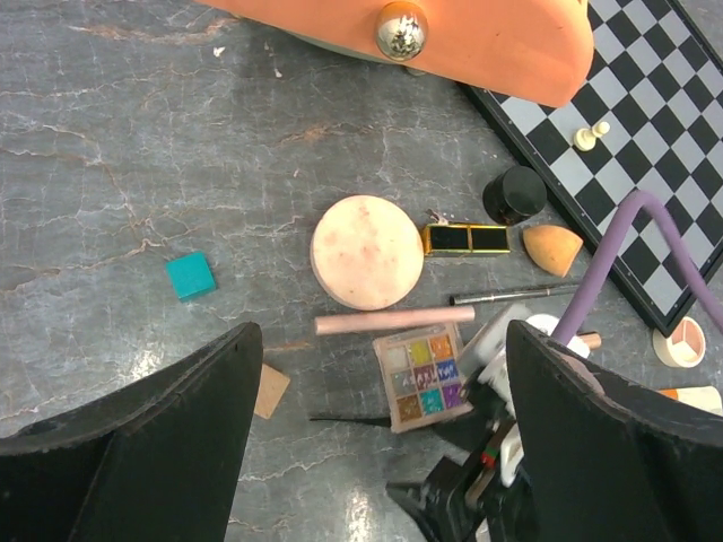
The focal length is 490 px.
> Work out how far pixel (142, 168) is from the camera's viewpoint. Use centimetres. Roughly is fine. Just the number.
35
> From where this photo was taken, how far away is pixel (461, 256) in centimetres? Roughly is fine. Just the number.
41
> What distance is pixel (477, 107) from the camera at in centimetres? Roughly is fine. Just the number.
44
